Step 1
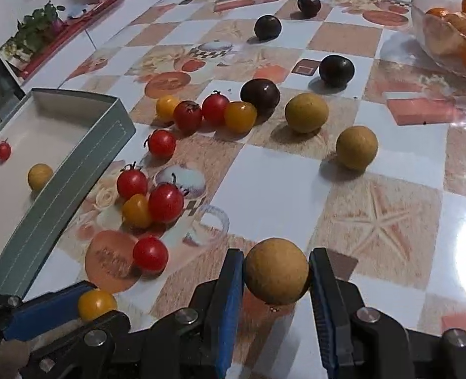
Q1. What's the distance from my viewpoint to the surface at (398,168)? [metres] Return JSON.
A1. {"answer_m": 0.161}

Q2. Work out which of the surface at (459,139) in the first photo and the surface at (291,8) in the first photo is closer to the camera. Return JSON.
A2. {"answer": "surface at (459,139) in the first photo"}

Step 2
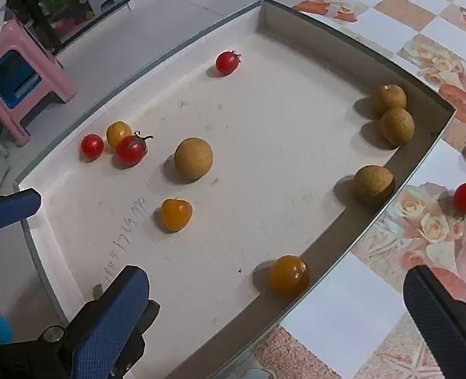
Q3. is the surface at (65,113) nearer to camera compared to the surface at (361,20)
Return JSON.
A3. {"answer": false}

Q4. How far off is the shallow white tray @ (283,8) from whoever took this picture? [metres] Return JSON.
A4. {"answer_m": 0.248}

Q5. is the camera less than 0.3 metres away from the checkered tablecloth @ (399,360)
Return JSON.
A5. {"answer": true}

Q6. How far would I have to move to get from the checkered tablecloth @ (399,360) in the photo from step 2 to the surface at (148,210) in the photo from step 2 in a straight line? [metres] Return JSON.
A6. {"answer_m": 0.193}

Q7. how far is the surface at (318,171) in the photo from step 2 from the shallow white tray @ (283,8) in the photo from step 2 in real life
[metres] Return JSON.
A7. {"answer_m": 0.166}

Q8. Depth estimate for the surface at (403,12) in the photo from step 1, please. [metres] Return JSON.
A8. {"answer_m": 0.265}

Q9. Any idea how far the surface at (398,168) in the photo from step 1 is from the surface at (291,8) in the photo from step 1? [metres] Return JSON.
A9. {"answer_m": 0.263}

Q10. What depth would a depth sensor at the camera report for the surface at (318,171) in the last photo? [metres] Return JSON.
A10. {"answer_m": 0.200}

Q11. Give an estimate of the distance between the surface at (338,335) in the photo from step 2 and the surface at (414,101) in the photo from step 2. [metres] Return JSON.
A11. {"answer_m": 0.177}

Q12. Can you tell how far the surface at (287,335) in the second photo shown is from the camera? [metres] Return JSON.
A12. {"answer_m": 0.162}

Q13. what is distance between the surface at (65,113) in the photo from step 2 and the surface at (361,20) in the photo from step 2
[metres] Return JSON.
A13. {"answer_m": 1.238}

